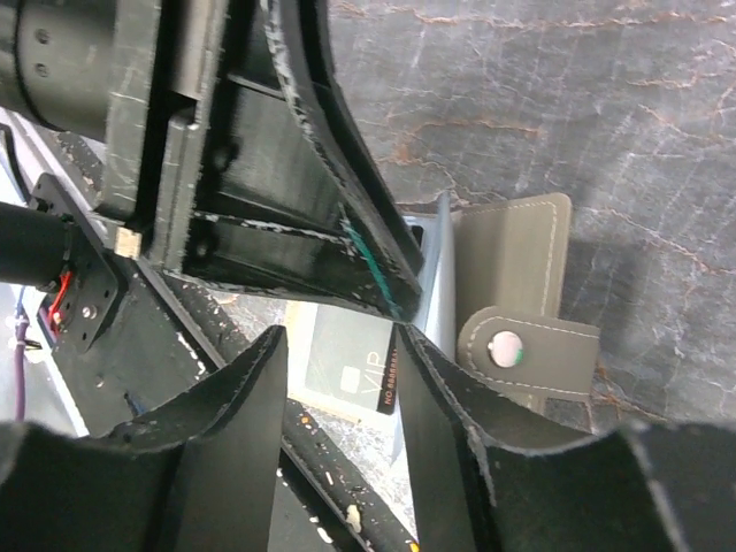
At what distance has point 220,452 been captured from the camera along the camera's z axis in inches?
2.68

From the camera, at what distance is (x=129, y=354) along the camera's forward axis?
343 millimetres

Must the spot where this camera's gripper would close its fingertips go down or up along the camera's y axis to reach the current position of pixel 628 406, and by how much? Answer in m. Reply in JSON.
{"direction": "down", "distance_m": 0.029}

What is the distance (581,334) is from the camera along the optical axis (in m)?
0.148

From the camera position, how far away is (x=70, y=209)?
41.6 cm

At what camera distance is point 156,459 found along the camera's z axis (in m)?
0.046

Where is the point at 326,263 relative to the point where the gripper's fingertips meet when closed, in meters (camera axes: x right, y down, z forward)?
(-0.006, -0.022, 0.013)

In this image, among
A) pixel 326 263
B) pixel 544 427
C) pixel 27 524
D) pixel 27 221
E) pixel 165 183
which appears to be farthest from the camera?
pixel 27 221

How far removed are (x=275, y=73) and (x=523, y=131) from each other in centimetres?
12.8

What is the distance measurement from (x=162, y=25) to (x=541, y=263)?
0.126 m

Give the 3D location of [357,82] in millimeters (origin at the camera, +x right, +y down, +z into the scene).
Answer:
(-6, -107, 274)

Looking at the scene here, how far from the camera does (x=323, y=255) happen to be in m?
0.161

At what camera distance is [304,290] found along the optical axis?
0.164m

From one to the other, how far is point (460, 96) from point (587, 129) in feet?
0.203

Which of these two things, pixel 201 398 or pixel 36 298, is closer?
pixel 201 398

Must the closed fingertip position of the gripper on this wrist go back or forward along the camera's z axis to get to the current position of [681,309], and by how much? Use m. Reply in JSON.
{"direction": "forward", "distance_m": 0.028}

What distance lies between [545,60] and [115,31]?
0.573ft

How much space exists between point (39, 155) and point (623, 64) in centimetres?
52.2

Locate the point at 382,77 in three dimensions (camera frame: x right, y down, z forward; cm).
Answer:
(0.7, -10.6, 26.6)

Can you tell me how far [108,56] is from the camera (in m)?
0.130

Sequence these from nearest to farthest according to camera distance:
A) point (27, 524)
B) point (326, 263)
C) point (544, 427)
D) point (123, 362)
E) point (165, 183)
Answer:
point (27, 524) → point (544, 427) → point (165, 183) → point (326, 263) → point (123, 362)

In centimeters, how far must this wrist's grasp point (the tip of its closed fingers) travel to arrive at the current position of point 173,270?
5.6

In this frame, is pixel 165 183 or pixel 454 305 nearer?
pixel 165 183

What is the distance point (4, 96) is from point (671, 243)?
0.224 meters

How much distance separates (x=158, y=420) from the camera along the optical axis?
76 mm

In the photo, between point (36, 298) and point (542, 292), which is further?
point (36, 298)

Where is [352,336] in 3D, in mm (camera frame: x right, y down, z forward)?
(-8, 29, 235)
